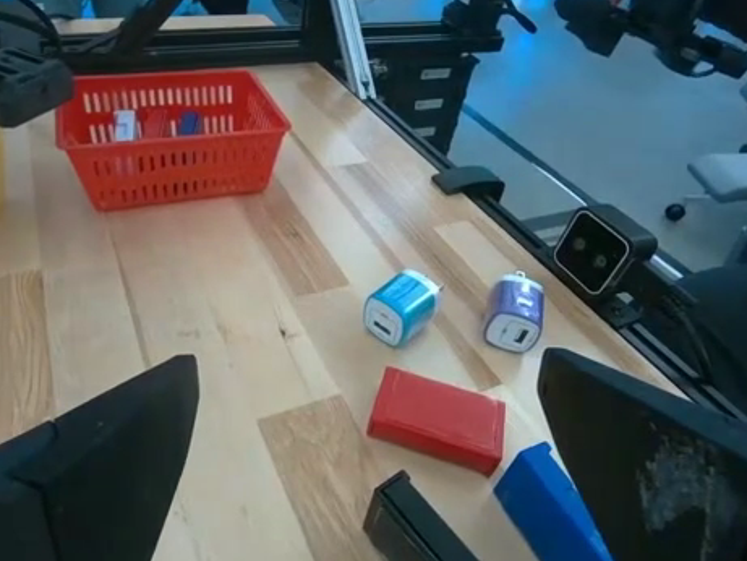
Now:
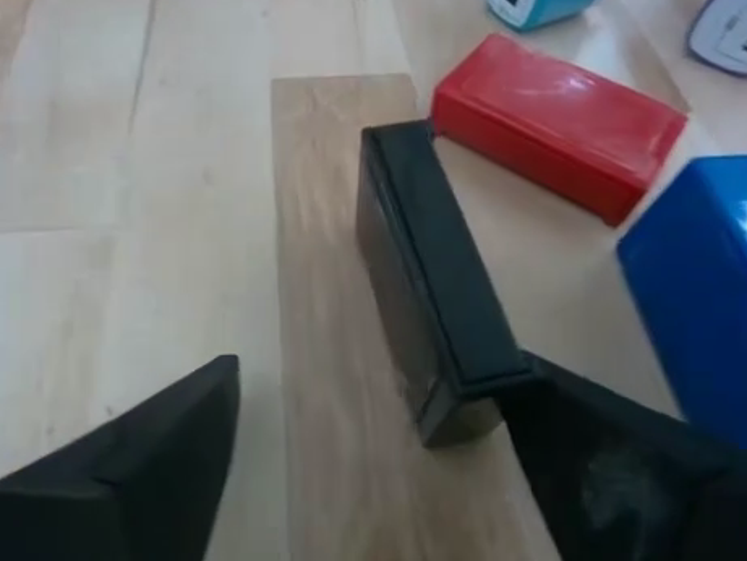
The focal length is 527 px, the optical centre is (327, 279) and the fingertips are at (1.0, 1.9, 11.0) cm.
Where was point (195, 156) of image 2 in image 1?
[229, 496]
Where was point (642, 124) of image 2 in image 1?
[485, 417]
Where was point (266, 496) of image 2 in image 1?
out of view
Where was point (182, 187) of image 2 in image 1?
[230, 523]
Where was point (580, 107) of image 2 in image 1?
[452, 413]
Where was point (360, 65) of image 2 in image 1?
[308, 394]
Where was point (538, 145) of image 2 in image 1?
[438, 442]
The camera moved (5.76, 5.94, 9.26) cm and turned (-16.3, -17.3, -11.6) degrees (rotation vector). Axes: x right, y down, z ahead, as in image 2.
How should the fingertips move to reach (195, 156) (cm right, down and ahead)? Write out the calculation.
Match in image 1: (229, 496)
Lens distortion: small
Without the rotation = (229, 496) rotated by (16.3, 17.3, 11.6) degrees = (367, 327)
Disparity in x = 367 - 195 = 172 px
Pixels from centre = 367 - 327 = 40 px
Depth = (focal length × move right - pixels from centre × move ahead) / disparity = (527 × 5.76 - 40 × 9.26) / 172 = (3035.52 - 370.4) / 172 = 2665.12 / 172 = 15.5 cm
Right of the camera = (x - centre x) × depth / focal length = (195 - 327) × 15.5 / 527 = -3.9 cm
Down from the camera = (y - centre y) × depth / focal length = (156 - 279) × 15.5 / 527 = -3.6 cm
Offset = (right, down, depth) - fingertips = (-3.9, -3.6, 15.5) - (1.0, 1.9, 11.0) = (-4.9, -5.5, 4.5) cm
Would closing now pinch that exact spot? no
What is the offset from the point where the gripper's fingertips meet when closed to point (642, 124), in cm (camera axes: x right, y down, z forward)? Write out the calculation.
Match in image 1: (485, 417)
Lens distortion: small
Without the rotation = (485, 417) rotated by (16.3, 17.3, 11.6) degrees = (649, 321)
Disparity in y = 321 - 124 = 197 px
Pixels from centre = 321 - 279 = 42 px
Depth = (focal length × move down - pixels from centre × move ahead) / disparity = (527 × 5.94 - 42 × 9.26) / 197 = (3130.38 - 388.92) / 197 = 2741.46 / 197 = 13.9 cm
Right of the camera = (x - centre x) × depth / focal length = (642 - 327) × 13.9 / 527 = 8.3 cm
Down from the camera = (y - centre y) × depth / focal length = (124 - 279) × 13.9 / 527 = -4.1 cm
Offset = (right, down, depth) - fingertips = (8.3, -4.1, 13.9) - (1.0, 1.9, 11.0) = (7.3, -6.0, 2.9) cm
Would closing now pinch that exact spot? no
